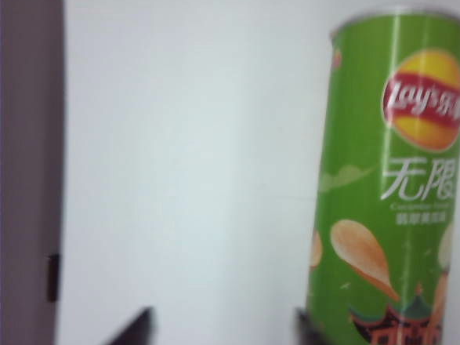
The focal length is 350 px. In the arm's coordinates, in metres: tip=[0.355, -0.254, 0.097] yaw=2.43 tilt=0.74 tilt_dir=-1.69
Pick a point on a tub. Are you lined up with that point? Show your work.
Tub: pixel (396, 186)
Spot straight below the gripper: (308, 277)
Gap right in the image ≈ 0.038 m
Gap up in the image ≈ 0.040 m
Image right, in the arm's axes = (cos(yaw), sin(yaw)) = (cos(2.43), sin(2.43)) = (-0.757, 0.653)
Image up, in the arm's axes = (-sin(yaw), cos(yaw)) = (-0.653, -0.757)
Move = gap right × image right + gap up × image up = 0.038 × (-0.757, 0.653) + 0.040 × (-0.653, -0.757) = (-0.055, -0.005) m
New position = tip + move = (0.355, -0.254) + (-0.055, -0.005) = (0.300, -0.259) m
Length of the move = √((-0.055)² + (-0.005)²) = 0.055 m
Lined up (within 0.02 m)? 0.055 ≥ 0.02, so no
